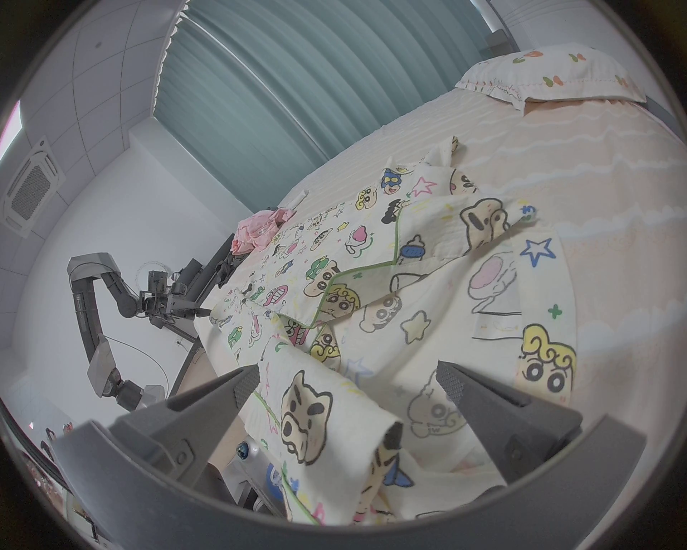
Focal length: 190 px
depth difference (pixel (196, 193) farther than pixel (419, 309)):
75.7 inches
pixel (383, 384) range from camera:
4.1 inches
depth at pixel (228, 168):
77.3 inches
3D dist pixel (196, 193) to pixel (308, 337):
117.3 inches
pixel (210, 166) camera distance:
77.9 inches
